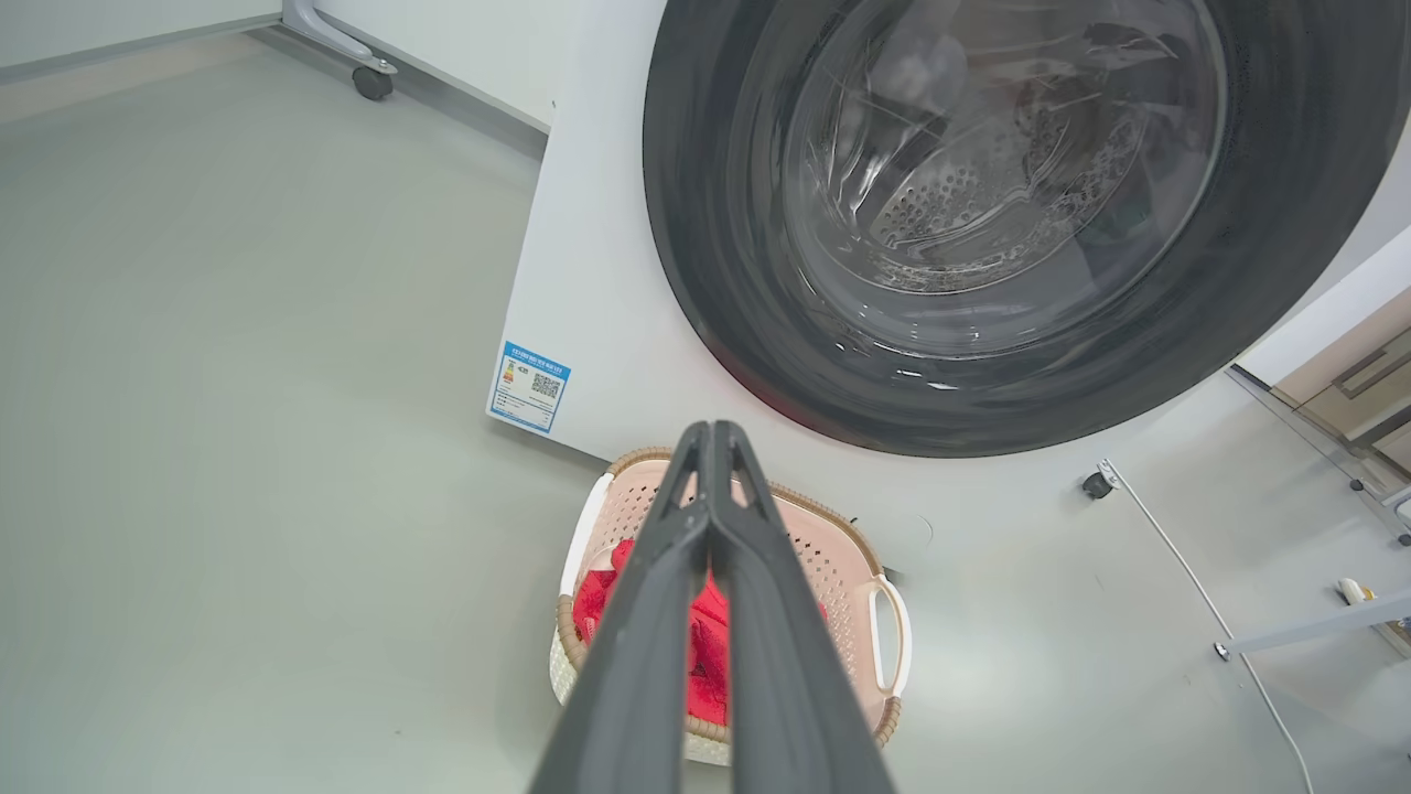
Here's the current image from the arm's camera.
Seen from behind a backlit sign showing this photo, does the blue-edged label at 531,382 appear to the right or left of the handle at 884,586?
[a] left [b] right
[b]
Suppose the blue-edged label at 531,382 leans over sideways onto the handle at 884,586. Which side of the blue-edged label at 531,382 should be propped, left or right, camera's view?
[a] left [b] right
[b]
